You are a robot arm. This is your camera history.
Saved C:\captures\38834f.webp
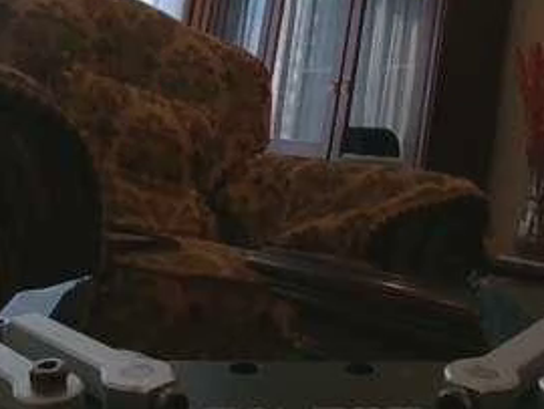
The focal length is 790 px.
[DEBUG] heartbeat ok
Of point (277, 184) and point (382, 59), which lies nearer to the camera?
Point (277, 184).
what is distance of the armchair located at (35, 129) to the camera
0.99 metres.
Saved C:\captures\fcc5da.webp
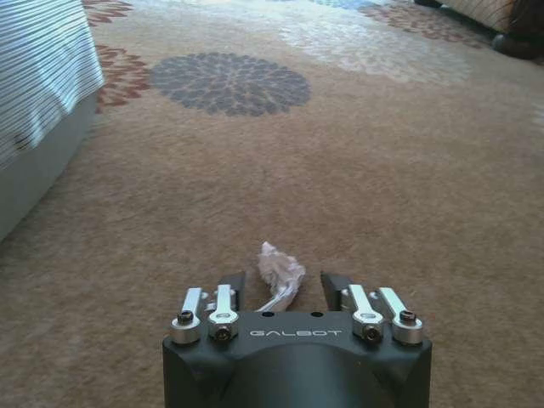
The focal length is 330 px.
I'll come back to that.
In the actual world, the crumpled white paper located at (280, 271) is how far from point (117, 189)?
0.16 metres.
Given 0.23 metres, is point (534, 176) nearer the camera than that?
Nope.
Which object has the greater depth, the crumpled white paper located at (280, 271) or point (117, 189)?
Point (117, 189).
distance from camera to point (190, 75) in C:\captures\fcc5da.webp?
0.51 metres.
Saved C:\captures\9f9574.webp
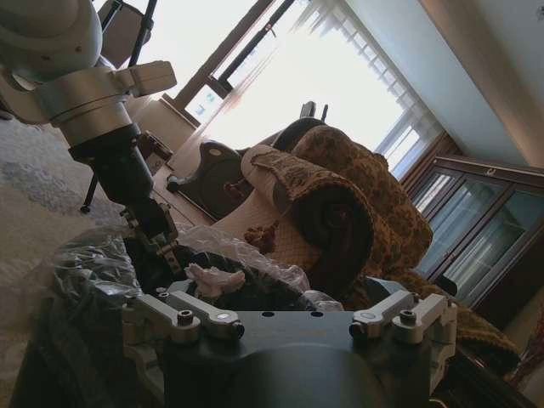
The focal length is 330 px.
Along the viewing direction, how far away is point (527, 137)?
2.99 metres.
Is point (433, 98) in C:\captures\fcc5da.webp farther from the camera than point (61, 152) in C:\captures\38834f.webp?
Nope.
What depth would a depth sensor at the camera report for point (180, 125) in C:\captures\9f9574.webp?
3.18 metres.
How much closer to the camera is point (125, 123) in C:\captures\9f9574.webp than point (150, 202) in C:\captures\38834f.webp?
1.25 metres.
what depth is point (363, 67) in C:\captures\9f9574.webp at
3.47 metres.
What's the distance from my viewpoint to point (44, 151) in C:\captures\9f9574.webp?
1.36 metres.
